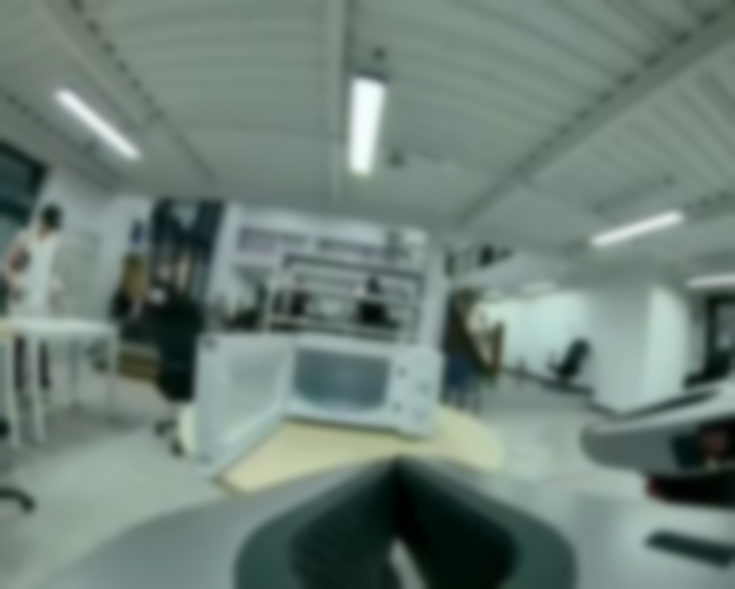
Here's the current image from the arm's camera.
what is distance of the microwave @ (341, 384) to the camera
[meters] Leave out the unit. 0.95
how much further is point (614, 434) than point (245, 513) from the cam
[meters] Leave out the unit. 0.05
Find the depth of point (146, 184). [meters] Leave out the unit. 3.51
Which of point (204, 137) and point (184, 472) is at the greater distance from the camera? point (204, 137)
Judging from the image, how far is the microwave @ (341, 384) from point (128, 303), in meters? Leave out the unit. 4.24
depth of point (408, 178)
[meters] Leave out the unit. 3.30
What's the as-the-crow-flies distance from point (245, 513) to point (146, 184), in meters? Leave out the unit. 5.01
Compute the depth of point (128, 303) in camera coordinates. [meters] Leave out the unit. 3.48
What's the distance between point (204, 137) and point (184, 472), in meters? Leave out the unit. 3.23
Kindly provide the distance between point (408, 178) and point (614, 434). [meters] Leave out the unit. 3.53
